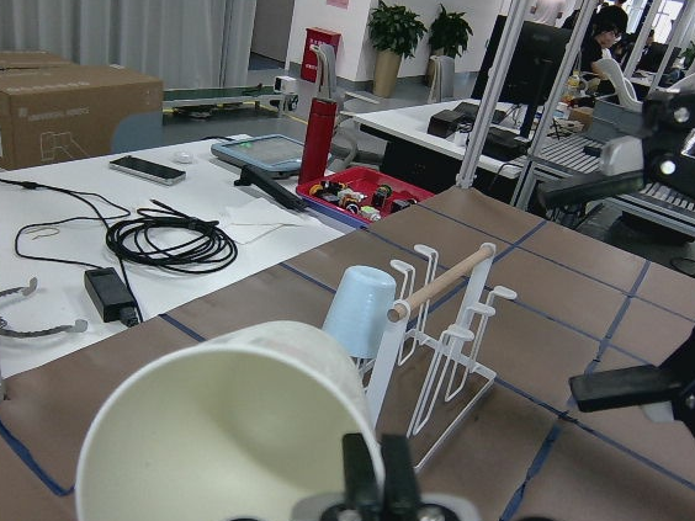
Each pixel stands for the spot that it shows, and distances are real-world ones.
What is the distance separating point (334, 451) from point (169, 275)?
32.31 inches

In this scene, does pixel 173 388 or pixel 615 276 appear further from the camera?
pixel 615 276

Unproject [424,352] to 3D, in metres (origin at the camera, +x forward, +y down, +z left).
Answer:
(0.789, 0.128, -0.106)

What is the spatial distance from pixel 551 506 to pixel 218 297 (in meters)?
0.491

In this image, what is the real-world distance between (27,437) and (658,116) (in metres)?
0.568

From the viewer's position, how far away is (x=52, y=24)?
11.026 ft

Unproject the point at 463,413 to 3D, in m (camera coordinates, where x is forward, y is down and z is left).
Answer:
(0.692, 0.185, -0.141)

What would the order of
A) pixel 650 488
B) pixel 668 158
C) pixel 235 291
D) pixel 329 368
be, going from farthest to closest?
1. pixel 235 291
2. pixel 650 488
3. pixel 668 158
4. pixel 329 368

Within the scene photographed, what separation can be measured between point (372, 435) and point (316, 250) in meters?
0.854

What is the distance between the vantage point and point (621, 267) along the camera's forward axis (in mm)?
1205

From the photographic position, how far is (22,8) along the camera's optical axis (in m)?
3.191

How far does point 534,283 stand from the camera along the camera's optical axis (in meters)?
1.054

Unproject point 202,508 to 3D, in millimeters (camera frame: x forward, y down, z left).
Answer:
(180, 79, 46)

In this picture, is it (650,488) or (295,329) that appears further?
(650,488)

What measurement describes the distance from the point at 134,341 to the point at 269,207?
65.7 centimetres

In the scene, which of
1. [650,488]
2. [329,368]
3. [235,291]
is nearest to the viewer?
[329,368]

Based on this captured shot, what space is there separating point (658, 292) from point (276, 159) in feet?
3.088

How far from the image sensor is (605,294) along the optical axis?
107.3cm

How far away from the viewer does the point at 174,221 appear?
44.05 inches

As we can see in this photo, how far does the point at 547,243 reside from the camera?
4.096 ft

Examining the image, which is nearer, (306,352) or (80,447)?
(306,352)

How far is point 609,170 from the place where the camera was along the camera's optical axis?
0.219 meters

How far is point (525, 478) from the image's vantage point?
24.38 inches
